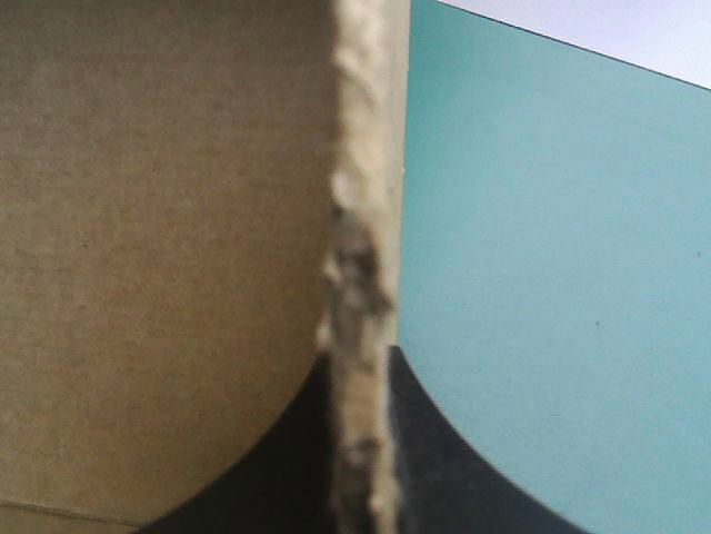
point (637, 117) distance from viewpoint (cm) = 43.1
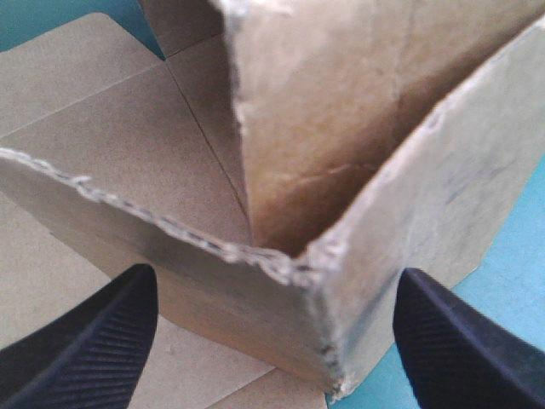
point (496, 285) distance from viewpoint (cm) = 22.9
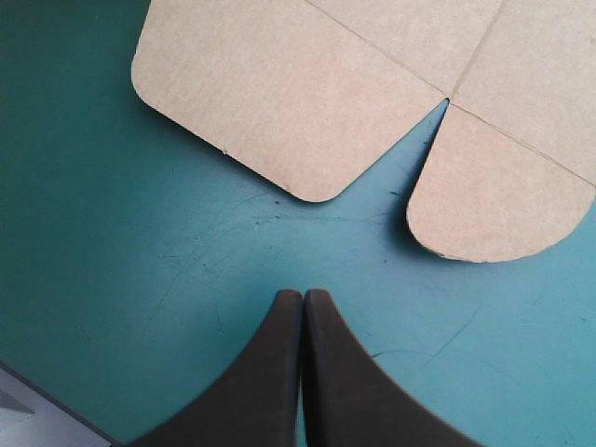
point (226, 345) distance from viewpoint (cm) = 24.3
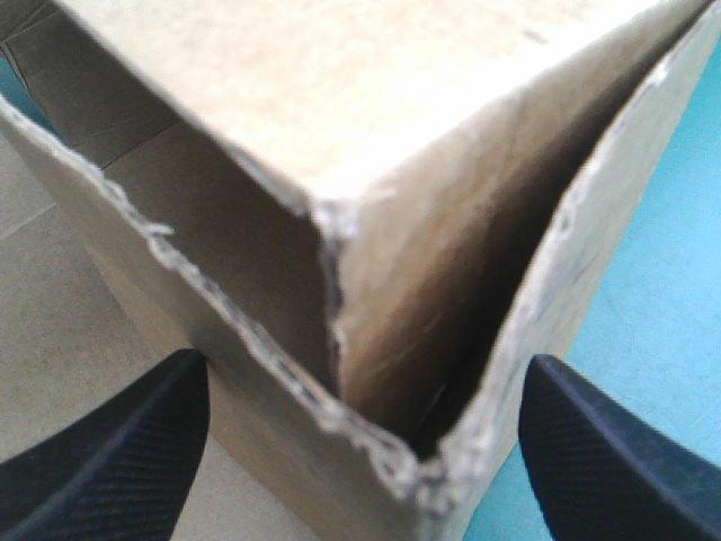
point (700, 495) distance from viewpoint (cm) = 7.0
